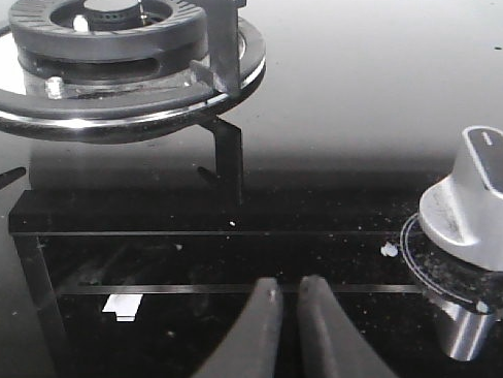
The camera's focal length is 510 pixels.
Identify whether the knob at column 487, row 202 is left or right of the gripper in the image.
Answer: Hmm, right.
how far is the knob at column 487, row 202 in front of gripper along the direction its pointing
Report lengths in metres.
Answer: That'd be 0.043 m.
